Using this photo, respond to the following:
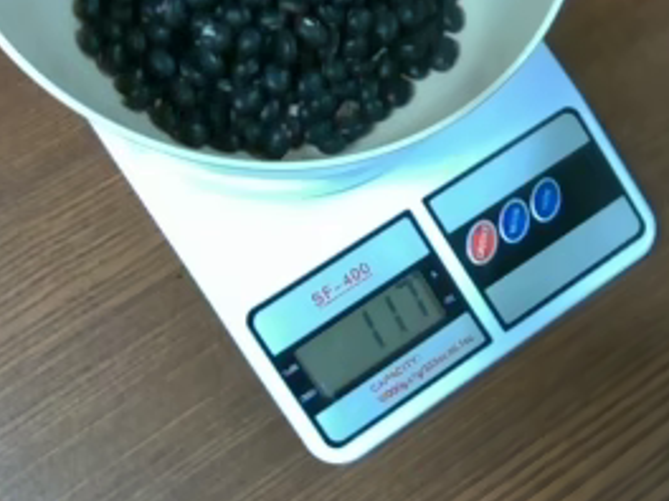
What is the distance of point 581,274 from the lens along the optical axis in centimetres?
29.1

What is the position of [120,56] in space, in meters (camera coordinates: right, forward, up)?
(-0.064, 0.263, 0.059)

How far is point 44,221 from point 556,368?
192 millimetres

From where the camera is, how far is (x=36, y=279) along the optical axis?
0.299 metres

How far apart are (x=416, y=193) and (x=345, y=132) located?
0.037 m

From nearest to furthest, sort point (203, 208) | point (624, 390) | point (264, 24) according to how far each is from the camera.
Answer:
point (264, 24) < point (203, 208) < point (624, 390)

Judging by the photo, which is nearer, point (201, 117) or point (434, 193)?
point (201, 117)

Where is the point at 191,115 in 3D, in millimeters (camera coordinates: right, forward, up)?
(-43, 260, 41)

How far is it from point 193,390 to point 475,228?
0.375ft

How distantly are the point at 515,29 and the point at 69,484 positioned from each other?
8.22 inches

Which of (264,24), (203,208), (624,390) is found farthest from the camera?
(624,390)

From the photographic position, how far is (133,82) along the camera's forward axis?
0.262m

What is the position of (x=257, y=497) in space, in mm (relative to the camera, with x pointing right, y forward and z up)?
(-26, 290, -87)

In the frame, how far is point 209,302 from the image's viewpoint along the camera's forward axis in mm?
279

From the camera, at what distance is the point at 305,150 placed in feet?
0.873

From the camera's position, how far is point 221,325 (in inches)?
11.75

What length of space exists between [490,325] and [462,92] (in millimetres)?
88

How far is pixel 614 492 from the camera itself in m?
0.295

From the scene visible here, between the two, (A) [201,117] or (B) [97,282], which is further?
(B) [97,282]

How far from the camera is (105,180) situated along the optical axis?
0.305 meters

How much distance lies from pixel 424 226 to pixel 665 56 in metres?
0.130

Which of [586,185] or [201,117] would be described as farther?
[586,185]

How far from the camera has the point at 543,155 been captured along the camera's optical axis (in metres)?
0.293
